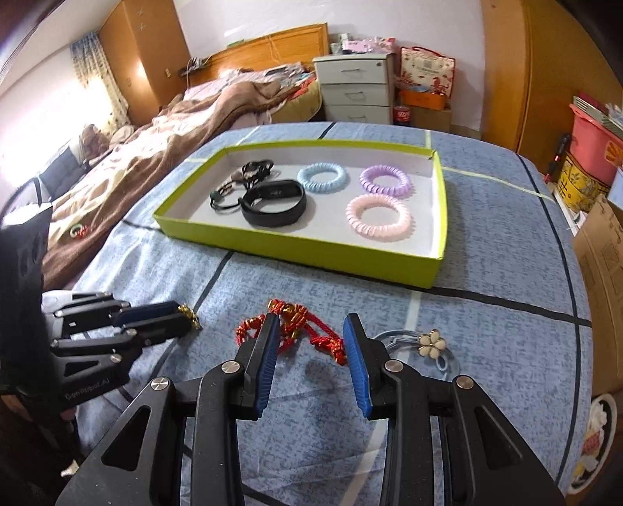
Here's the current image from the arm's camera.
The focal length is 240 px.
What is the depth value of the cream flower at <430, 343>?

11.6cm

Length of the straight line joining the cream flower at <430, 343> and the point at <414, 360>?

1.6cm

Which one is deeper in the image, the gold beads at <191, 314> or the bed at <156, 156>?

The bed

Distance of the bed at <156, 156> relative to the lime-green tray at <296, 255>?

81.1cm

Quick check: how far is the gold beads at <191, 314> from the point at <166, 105>?

240.1cm

Which of the lime-green tray at <296, 255> and the point at <414, 360> is at the front, depth-wise?

The point at <414, 360>

Going by depth from the camera, is the point at <337, 382> the nearer one relative to the point at <166, 105>?

Yep

Need to know the nearer one: the point at <308, 303> or the point at <342, 80>.

The point at <308, 303>

